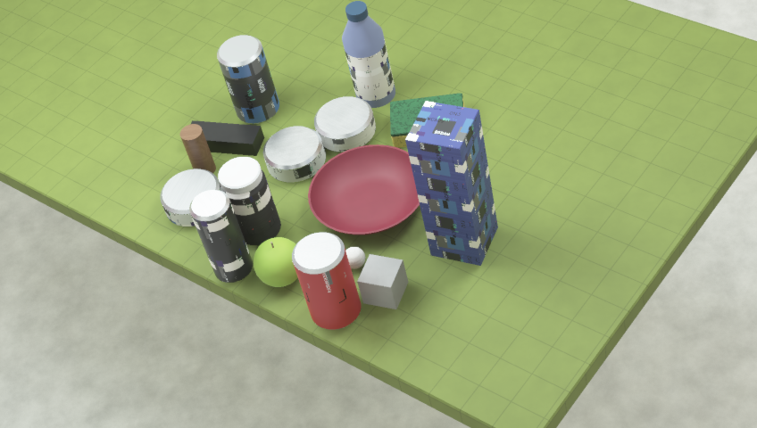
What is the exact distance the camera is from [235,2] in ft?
7.374

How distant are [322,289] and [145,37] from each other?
2.341ft

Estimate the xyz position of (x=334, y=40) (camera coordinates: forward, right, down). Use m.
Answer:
(2.143, -0.068, -0.267)

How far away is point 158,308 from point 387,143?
3.369ft

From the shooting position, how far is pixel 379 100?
6.622 ft

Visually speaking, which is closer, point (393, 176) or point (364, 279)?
point (364, 279)

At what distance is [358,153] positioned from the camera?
1.935 meters

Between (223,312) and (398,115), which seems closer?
(398,115)

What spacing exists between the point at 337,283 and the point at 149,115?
0.547 metres

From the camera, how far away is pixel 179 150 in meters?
2.039

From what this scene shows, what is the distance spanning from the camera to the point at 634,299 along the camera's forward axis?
1722 mm

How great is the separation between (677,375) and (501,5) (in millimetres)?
812

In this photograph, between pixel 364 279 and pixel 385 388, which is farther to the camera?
pixel 385 388

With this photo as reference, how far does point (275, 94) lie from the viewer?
2039 millimetres

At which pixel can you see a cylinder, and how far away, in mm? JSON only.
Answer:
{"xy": [197, 148], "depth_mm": 1949}

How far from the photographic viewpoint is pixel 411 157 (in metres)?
1.684

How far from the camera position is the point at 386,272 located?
5.768 ft

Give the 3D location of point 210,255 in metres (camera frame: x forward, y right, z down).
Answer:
(1.813, -0.219, 0.054)

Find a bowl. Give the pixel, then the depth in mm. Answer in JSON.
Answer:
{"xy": [364, 190], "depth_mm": 1917}
